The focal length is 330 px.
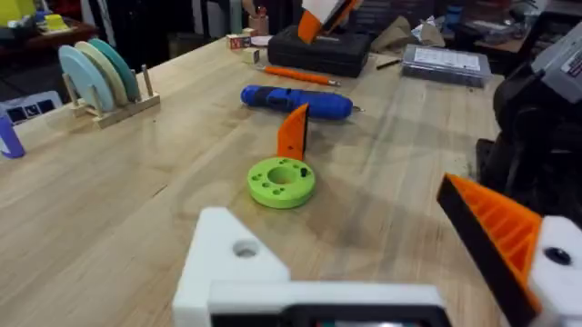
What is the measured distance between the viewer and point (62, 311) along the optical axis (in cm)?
29.3

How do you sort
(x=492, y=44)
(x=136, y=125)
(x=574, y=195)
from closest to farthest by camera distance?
(x=574, y=195) < (x=136, y=125) < (x=492, y=44)

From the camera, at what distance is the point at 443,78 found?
2.555ft

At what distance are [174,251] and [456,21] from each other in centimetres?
162.4

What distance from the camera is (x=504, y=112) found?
0.37 m

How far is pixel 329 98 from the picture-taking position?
578 mm

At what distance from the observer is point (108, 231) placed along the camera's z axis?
369 millimetres

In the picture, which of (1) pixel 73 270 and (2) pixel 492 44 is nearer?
(1) pixel 73 270

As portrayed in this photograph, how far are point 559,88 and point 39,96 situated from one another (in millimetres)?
1619

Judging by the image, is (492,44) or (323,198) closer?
(323,198)

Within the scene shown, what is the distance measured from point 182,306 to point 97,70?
1.651 ft

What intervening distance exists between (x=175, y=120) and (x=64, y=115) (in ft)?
0.63

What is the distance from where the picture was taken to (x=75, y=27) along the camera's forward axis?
1.39 metres

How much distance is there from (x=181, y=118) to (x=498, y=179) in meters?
0.50

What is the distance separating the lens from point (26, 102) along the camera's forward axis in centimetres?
130.0

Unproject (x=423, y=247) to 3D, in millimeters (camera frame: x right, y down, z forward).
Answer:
(151, 91, 371)

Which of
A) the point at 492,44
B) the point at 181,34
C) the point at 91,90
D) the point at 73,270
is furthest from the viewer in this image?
the point at 181,34

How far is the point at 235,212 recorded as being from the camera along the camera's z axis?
1.315ft

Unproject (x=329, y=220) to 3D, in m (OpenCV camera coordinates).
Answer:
(0.049, 0.064, 0.398)

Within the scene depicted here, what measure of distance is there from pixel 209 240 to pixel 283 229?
0.24m

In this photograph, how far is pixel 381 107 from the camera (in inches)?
25.79

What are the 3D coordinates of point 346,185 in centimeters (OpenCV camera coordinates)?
(8.0, 2.6, 45.2)

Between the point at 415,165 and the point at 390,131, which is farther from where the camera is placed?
the point at 390,131
